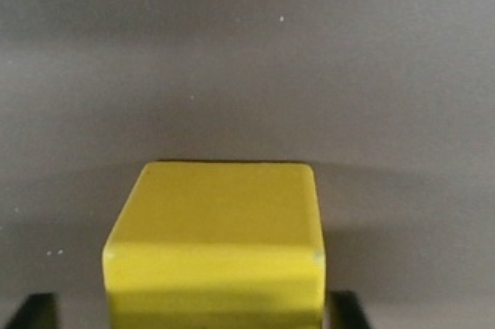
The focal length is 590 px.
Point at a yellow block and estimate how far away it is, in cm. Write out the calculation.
Position in the image: (213, 252)
Edges: (106, 291), (323, 294)
Apparent size = √((323 - 106)² + (294 - 291)²) = 217 px
True size ≈ 5.1 cm
Depth = focal length · true size / apparent size = 590 · 5.1 / 217 = 13.9 cm
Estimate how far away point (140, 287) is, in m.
0.139
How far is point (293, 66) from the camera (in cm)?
17.0
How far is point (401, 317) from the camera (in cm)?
19.3
